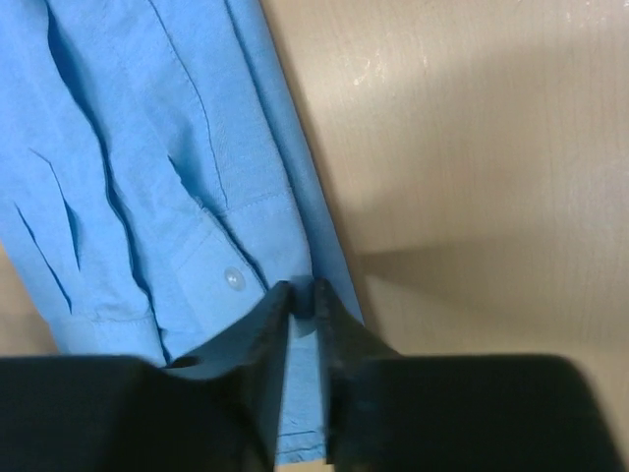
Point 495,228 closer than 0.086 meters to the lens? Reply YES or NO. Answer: NO
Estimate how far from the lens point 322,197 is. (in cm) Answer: about 15.6 centimeters
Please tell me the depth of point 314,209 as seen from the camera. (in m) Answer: about 0.155 meters
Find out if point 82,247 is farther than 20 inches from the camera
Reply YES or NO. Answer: NO
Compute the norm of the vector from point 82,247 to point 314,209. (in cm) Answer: about 16.3 centimeters
